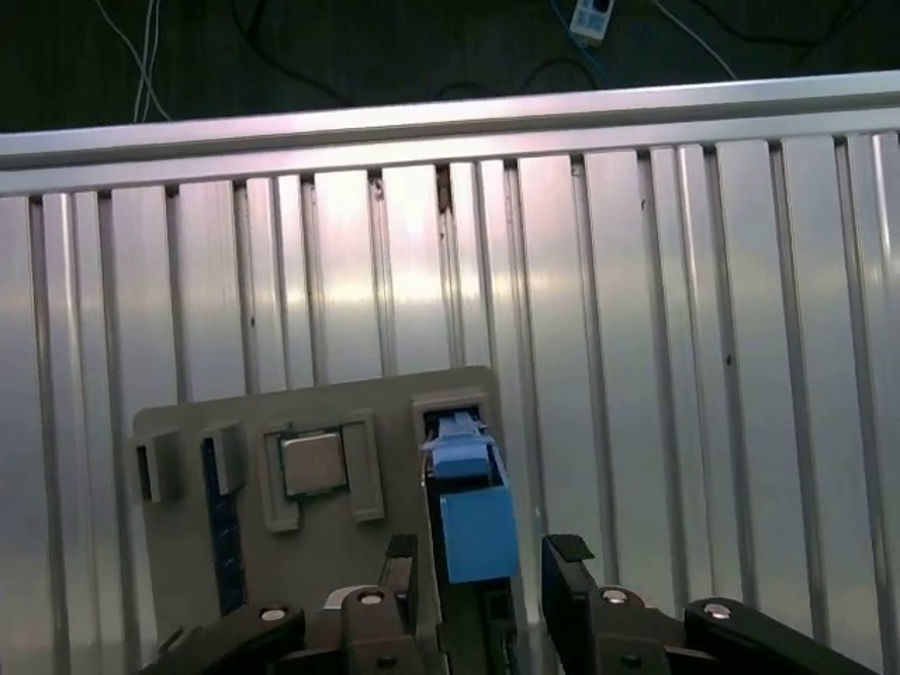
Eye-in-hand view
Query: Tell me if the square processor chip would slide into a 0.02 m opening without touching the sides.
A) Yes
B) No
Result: B) No
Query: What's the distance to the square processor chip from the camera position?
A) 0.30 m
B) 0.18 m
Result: A) 0.30 m
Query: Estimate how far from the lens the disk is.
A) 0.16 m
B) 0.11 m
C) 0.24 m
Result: A) 0.16 m
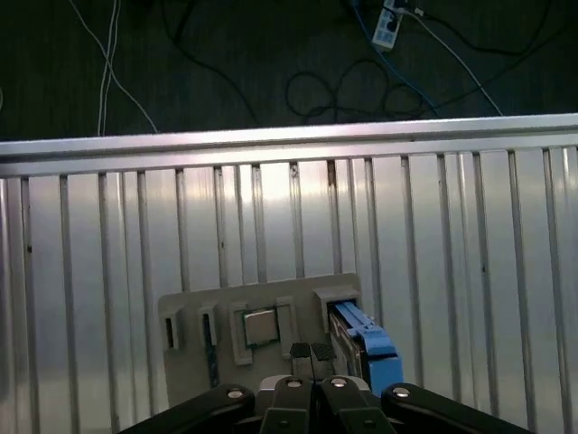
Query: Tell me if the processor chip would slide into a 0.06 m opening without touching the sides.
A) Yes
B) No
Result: A) Yes
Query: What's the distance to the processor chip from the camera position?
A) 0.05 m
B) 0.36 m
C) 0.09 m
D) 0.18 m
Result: B) 0.36 m
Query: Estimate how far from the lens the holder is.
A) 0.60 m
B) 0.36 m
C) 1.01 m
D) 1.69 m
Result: B) 0.36 m
